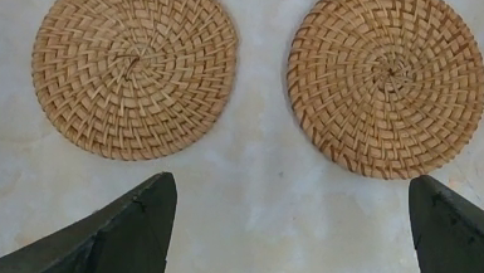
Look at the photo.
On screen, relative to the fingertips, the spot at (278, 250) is lower.
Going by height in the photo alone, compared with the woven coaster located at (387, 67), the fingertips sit lower.
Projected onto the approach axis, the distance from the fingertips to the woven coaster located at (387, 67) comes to 10.8 centimeters.
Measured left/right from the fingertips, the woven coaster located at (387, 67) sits 4.9 centimeters right.
